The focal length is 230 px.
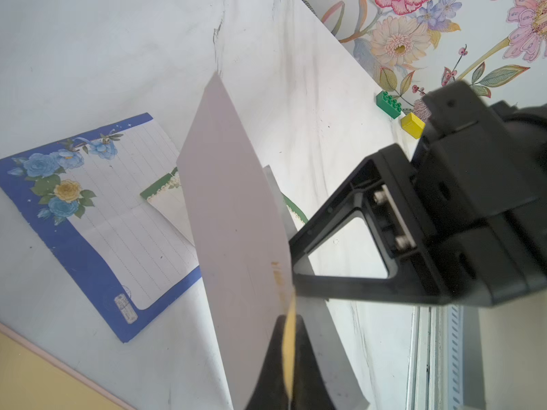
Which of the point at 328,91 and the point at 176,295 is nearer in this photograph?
the point at 176,295

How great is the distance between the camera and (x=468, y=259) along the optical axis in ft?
0.225

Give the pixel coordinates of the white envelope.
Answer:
[232, 213]

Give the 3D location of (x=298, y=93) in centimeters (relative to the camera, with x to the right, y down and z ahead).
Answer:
(4.5, -18.5, 39.9)

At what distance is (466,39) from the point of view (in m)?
0.478

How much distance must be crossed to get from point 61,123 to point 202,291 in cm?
19.4

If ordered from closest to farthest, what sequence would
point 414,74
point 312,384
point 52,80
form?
point 312,384
point 52,80
point 414,74

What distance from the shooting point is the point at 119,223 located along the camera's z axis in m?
0.219

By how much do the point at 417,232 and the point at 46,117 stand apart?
0.995 ft

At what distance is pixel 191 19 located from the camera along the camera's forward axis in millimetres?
338

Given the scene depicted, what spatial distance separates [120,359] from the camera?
19.0 cm

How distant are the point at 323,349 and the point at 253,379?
0.131ft

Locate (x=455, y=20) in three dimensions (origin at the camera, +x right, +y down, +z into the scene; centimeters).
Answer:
(40.2, -38.2, 46.5)

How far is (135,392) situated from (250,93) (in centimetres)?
33.7

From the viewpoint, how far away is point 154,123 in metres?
0.263

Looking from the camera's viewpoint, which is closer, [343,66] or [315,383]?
[315,383]

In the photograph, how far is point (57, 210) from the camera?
203 mm

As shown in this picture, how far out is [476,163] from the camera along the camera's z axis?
0.070 meters
